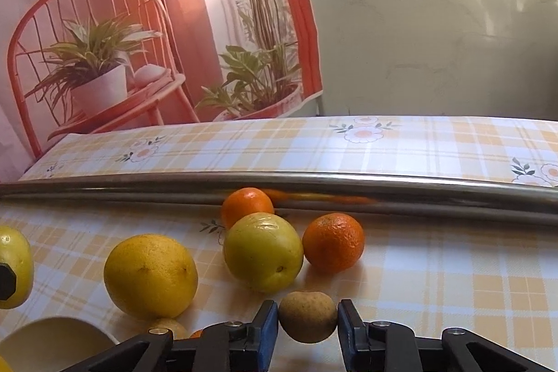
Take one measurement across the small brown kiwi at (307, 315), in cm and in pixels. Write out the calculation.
Actual size ≈ 2.2 cm
Edge pixels: (307, 291), (307, 343)
Size in the image = 343 − 291 = 52 px
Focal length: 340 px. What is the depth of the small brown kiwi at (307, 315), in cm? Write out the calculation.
Distance from the camera = focal length × actual size / size in the image = 340 × 2.2 / 52 = 14.4 cm
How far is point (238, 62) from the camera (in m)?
0.881
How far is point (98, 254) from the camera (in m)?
0.261
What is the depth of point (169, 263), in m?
0.179
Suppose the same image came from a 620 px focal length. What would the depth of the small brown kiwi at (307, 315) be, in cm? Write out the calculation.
Distance from the camera = focal length × actual size / size in the image = 620 × 2.2 / 52 = 26.2 cm
